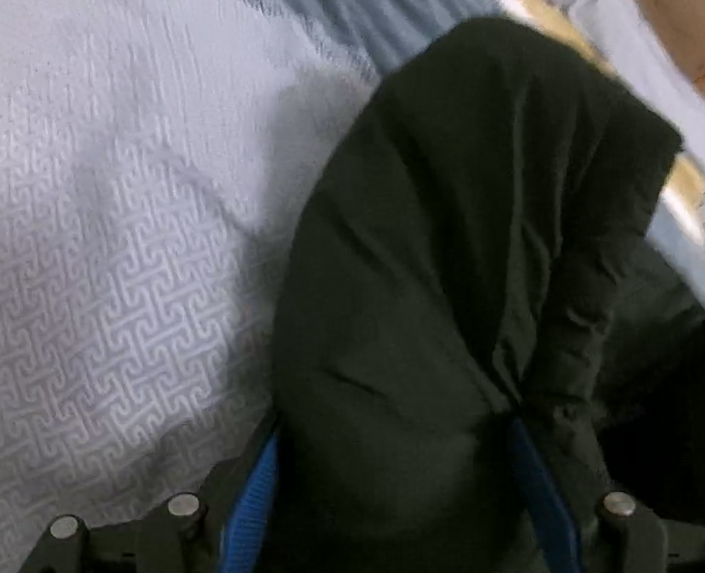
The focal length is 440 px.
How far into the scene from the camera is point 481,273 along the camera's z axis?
115 mm

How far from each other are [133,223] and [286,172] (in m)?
0.063

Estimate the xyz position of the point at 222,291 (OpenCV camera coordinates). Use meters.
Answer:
(-0.041, 0.001, 0.133)

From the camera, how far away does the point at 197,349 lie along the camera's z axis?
0.123 metres

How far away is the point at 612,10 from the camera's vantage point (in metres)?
0.585

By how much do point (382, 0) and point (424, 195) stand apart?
223 millimetres

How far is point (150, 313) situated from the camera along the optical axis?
0.391 ft

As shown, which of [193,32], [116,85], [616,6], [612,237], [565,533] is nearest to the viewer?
[565,533]

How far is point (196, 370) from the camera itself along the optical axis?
0.121m

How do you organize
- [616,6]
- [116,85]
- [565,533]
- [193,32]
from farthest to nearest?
[616,6]
[193,32]
[116,85]
[565,533]

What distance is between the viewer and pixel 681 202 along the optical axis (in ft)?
2.293

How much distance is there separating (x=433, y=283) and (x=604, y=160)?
6.6cm

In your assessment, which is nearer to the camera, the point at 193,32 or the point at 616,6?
the point at 193,32

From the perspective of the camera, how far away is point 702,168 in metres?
0.774

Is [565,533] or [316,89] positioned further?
[316,89]

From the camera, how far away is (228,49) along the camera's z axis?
0.170 m

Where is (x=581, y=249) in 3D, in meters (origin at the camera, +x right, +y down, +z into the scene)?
(0.065, -0.011, 0.112)

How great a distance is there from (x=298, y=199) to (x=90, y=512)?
0.420ft

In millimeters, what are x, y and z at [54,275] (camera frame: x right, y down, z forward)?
(-89, -4, 107)

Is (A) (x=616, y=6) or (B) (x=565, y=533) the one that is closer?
(B) (x=565, y=533)

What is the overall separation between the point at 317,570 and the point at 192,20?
221 millimetres

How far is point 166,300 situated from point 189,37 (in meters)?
0.122

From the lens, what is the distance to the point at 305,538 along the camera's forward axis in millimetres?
102
